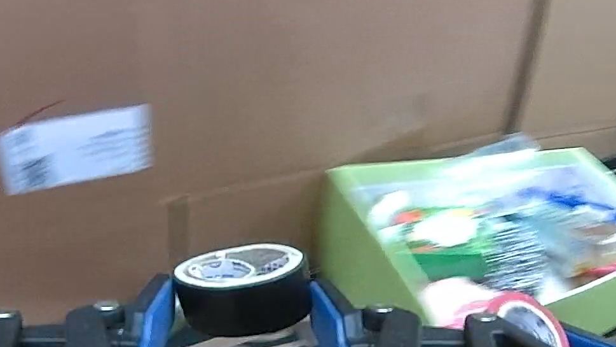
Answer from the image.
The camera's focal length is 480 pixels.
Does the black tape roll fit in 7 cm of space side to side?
yes
